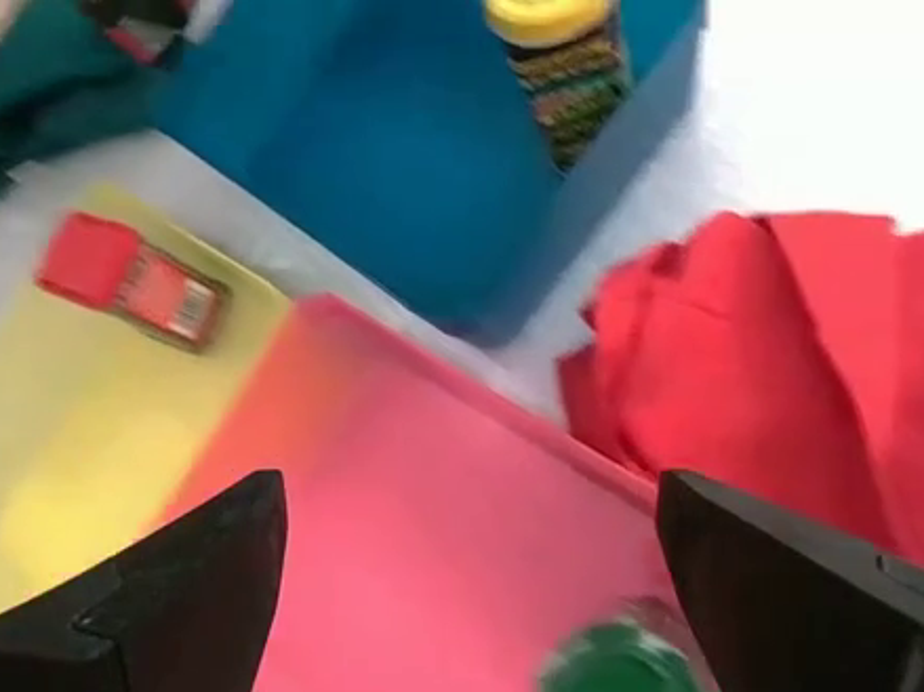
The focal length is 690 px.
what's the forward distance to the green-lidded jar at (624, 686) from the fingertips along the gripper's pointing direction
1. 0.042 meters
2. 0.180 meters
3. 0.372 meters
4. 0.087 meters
1
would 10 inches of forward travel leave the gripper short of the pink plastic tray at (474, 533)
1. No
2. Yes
1
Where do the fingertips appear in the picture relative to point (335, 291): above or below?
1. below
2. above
1
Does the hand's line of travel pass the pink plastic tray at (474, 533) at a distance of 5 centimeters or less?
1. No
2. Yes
1
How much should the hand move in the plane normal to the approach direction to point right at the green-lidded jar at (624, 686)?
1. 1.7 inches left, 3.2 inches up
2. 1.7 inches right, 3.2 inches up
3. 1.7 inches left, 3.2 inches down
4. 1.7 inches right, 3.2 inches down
4
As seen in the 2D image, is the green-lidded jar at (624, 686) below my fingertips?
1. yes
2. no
1
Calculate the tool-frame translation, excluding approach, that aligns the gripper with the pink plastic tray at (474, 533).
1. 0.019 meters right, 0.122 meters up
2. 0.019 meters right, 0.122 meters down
2
